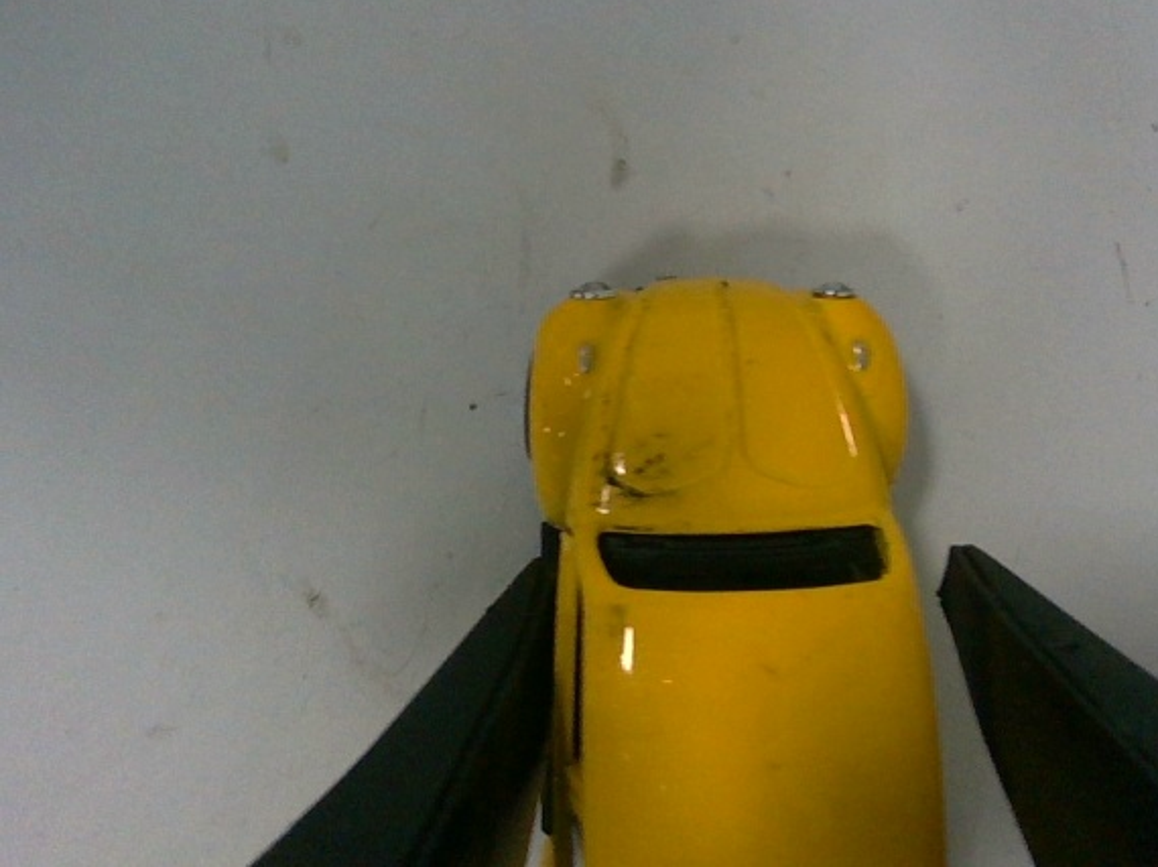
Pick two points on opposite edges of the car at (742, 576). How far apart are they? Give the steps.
True size ≈ 3.9 cm
Opposite edges: (556, 586), (914, 567)
Apparent size = √((914 - 556)² + (586 - 567)²) = 359 px
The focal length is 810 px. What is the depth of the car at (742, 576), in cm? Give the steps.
Distance from the camera = focal length × true size / apparent size = 810 × 3.9 / 359 = 8.8 cm
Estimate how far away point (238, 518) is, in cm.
10.8
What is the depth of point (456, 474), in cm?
11.2
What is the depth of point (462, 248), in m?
0.121
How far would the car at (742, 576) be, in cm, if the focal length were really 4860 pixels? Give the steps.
Distance from the camera = focal length × true size / apparent size = 4860 × 3.9 / 359 = 52.8 cm
